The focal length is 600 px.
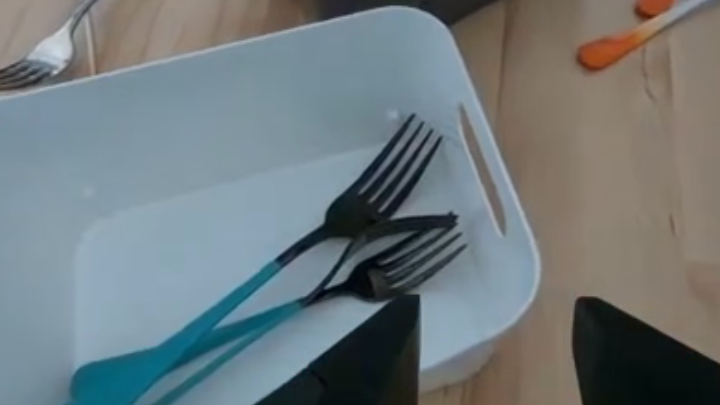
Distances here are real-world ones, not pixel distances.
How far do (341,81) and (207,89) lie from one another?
56mm

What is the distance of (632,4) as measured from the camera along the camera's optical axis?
0.328 meters

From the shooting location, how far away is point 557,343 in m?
0.243

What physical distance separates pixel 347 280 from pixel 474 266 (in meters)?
0.056

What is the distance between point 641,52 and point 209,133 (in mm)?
228

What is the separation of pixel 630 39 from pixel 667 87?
3.5cm

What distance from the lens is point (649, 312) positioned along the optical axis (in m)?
0.243

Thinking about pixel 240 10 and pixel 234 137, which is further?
pixel 240 10

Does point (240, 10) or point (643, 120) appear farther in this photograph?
point (240, 10)

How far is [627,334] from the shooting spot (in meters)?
0.082

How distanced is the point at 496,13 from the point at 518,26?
0.016 meters

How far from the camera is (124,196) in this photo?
0.973 ft

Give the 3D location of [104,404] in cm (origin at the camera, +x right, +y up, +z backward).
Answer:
(-9.3, -7.5, -23.2)

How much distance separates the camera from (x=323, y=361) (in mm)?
78

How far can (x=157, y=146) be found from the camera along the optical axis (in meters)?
0.278

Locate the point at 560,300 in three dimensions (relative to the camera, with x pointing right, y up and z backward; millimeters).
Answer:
(89, -43, -252)

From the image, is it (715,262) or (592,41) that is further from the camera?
(592,41)

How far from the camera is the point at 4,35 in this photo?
38.0cm

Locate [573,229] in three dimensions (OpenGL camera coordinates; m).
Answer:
(0.100, -0.012, -0.267)

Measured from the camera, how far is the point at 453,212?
26.7 centimetres

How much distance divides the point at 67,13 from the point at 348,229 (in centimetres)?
23.1

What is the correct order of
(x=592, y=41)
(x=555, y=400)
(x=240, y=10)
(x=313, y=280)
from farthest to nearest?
(x=240, y=10), (x=592, y=41), (x=313, y=280), (x=555, y=400)

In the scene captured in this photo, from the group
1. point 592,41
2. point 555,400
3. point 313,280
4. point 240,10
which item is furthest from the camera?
point 240,10
